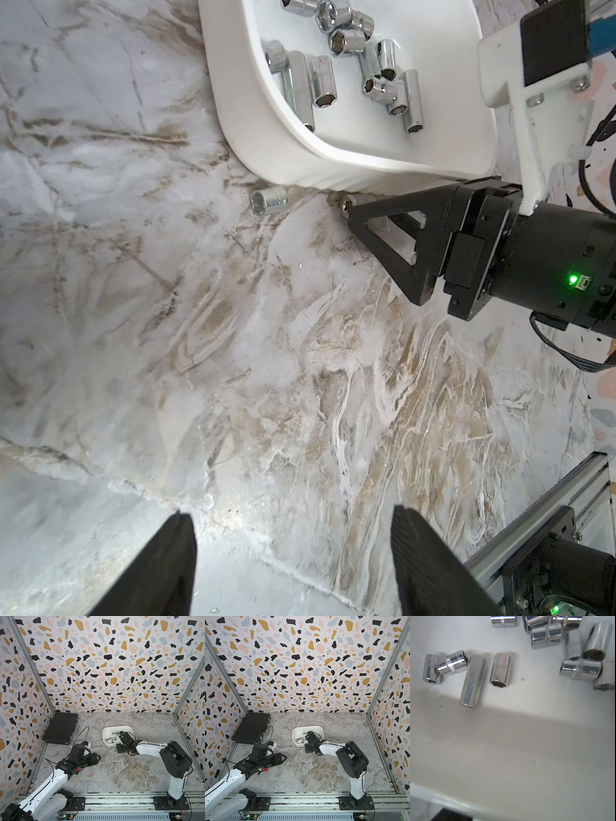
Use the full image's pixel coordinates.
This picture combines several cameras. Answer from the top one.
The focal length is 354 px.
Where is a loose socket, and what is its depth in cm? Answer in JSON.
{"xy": [268, 201], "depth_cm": 21.9}
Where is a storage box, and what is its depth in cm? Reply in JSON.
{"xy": [289, 154], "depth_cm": 19.0}
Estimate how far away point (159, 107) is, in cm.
19.6
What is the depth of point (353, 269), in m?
0.28
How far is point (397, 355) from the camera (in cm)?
30.1
